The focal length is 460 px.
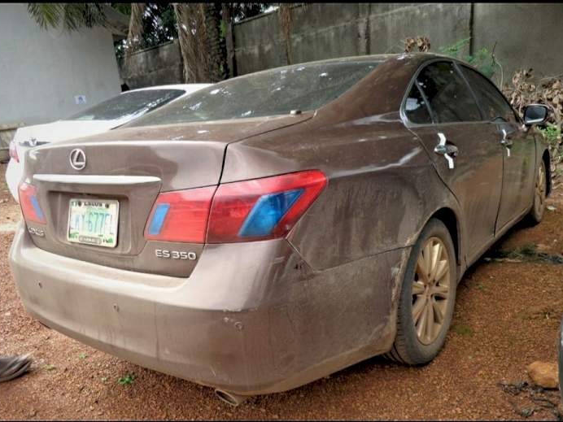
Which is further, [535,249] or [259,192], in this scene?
[535,249]

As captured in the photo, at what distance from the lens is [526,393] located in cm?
194

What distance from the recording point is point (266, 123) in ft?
5.89

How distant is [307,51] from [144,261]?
975 centimetres

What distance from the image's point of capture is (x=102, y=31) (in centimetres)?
987

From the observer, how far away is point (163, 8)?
8465mm

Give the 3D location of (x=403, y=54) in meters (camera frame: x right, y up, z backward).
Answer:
(0.69, 0.88, -2.59)

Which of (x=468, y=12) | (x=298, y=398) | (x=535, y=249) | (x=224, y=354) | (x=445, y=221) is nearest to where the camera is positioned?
(x=224, y=354)

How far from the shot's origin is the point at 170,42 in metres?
14.5

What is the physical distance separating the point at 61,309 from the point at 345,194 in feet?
4.08

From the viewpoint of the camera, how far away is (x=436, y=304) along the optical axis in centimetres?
227

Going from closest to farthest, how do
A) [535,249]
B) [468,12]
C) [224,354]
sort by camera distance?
[224,354] → [535,249] → [468,12]

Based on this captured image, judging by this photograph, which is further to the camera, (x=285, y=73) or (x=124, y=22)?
(x=124, y=22)

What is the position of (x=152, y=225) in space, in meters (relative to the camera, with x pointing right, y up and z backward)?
(-0.46, -0.05, -1.63)

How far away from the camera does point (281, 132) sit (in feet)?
5.53

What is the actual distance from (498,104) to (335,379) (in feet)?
8.01

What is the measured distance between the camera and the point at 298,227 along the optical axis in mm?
1528

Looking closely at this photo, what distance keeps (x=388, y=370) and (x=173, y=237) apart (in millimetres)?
1224

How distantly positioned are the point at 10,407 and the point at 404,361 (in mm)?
1789

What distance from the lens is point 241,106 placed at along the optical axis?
2318mm

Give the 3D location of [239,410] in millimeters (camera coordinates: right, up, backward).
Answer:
(-176, -836, -1924)

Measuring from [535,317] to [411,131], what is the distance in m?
1.35
